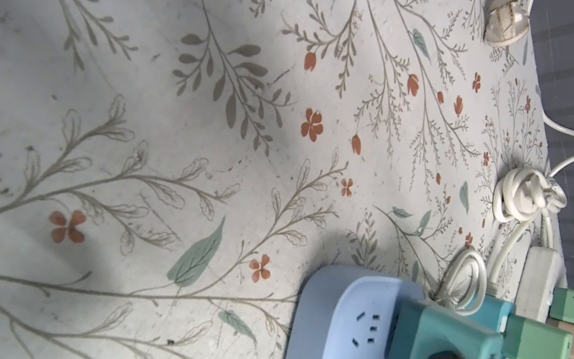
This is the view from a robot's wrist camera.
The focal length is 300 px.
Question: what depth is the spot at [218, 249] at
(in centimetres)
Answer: I'd say 14.0 centimetres.

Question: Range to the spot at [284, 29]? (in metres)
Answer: Maybe 0.162 metres.

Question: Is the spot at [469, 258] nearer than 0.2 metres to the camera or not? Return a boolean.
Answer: False

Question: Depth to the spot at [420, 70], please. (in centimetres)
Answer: It's 24.2 centimetres away.

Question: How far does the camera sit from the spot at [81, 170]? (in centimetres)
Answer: 10.6 centimetres, roughly.

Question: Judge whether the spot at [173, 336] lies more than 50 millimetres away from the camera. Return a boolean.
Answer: True

